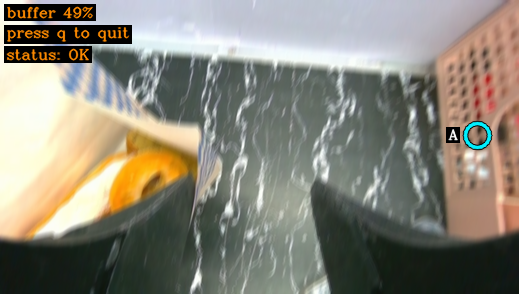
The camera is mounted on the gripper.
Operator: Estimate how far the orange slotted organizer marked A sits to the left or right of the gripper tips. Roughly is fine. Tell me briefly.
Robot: Roughly 0.33 metres right for the orange slotted organizer marked A.
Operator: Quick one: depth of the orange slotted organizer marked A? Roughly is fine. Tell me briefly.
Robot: Maybe 0.38 metres.
